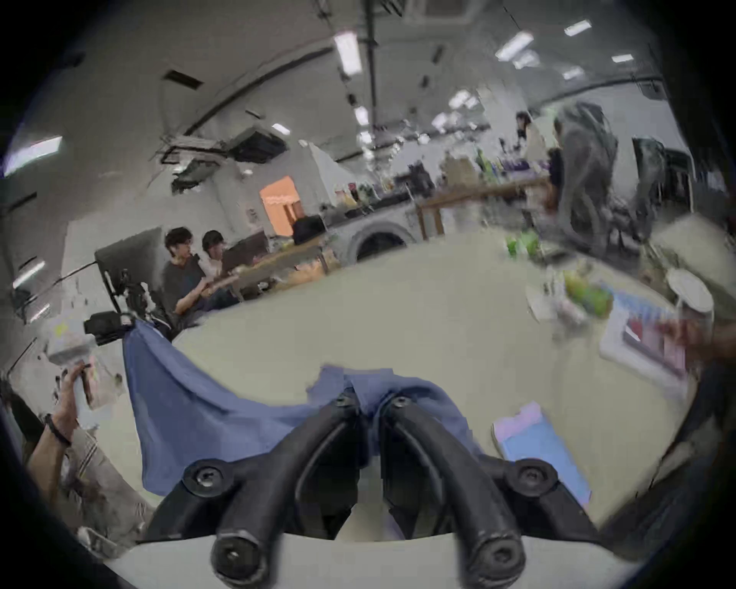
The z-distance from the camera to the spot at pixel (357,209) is 1290mm.
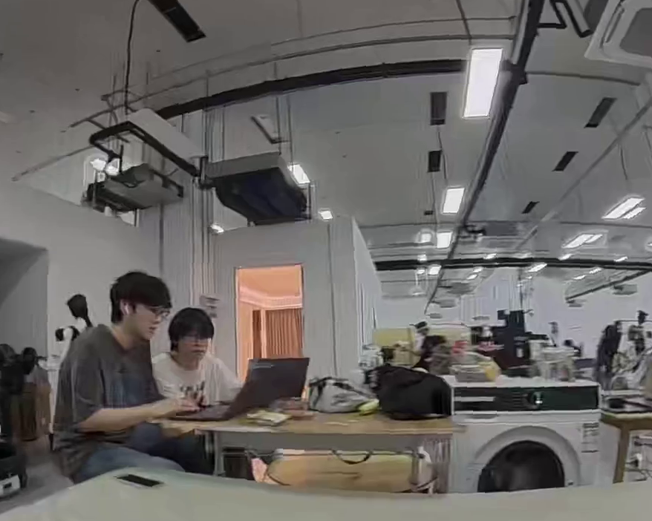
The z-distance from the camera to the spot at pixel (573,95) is 6329mm.
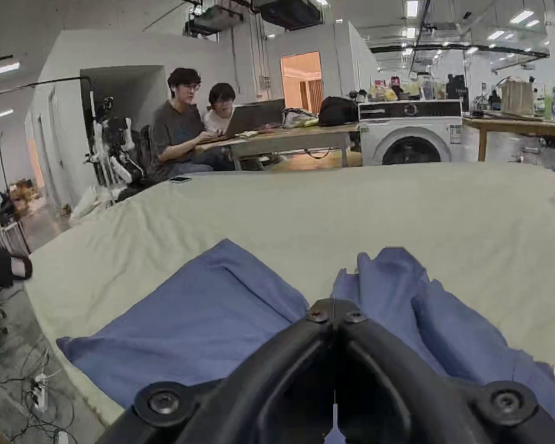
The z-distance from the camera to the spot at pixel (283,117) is 1527mm.
